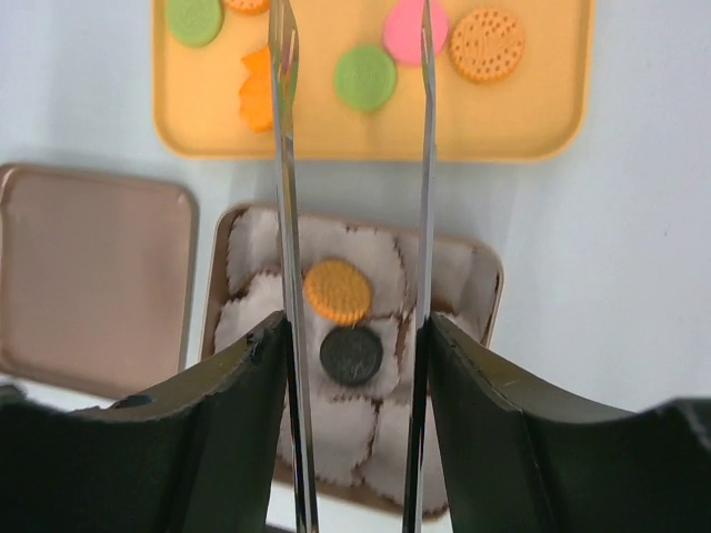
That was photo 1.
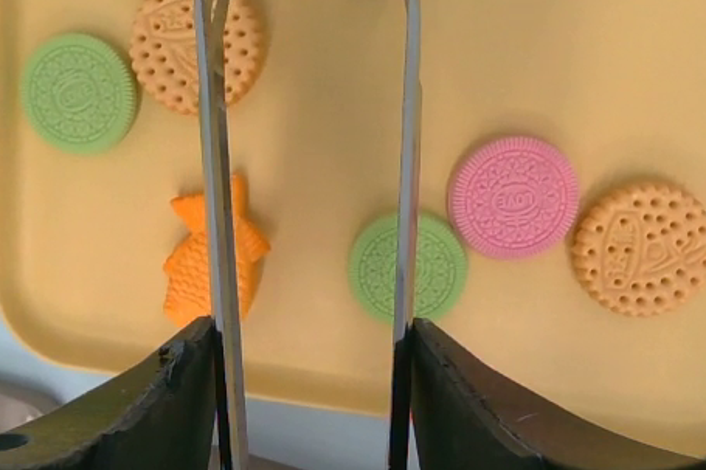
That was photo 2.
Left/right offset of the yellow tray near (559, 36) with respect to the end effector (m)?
0.085 m to the right
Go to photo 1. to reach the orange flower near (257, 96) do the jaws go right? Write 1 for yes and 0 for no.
0
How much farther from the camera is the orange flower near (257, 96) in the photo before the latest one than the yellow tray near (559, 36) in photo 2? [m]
0.096 m
